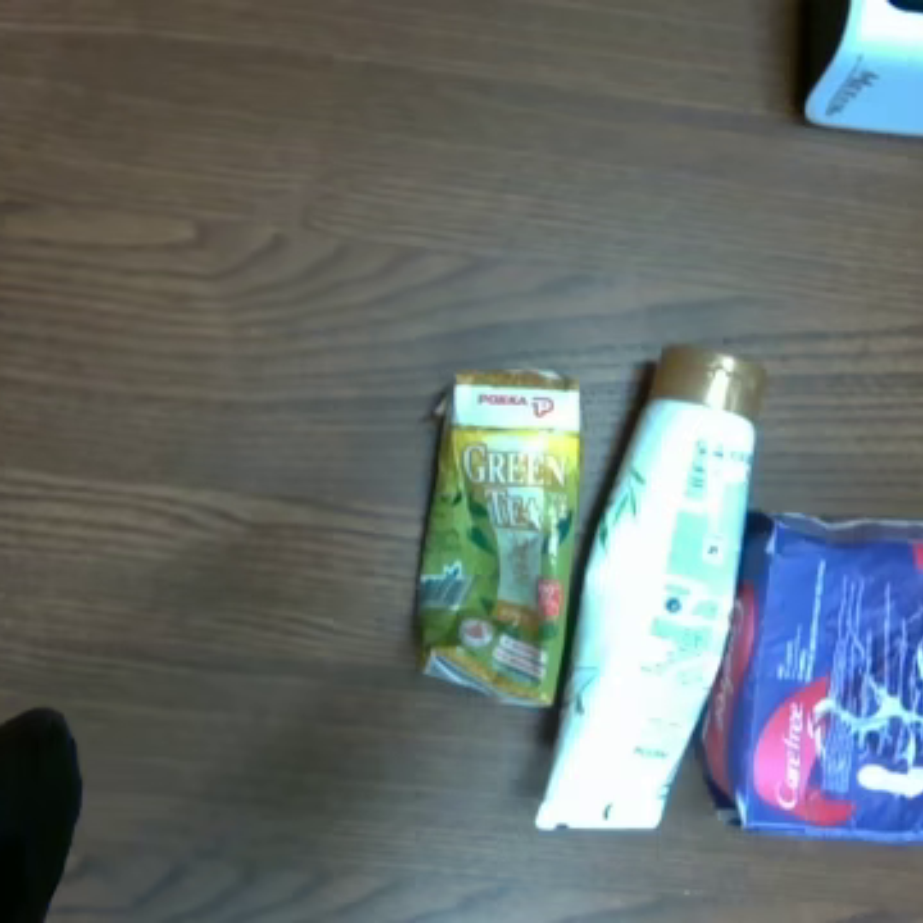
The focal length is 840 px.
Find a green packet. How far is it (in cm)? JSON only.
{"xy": [493, 575], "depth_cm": 34.2}
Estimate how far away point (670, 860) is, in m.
0.379
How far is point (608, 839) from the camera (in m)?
0.377
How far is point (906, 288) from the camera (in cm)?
41.3
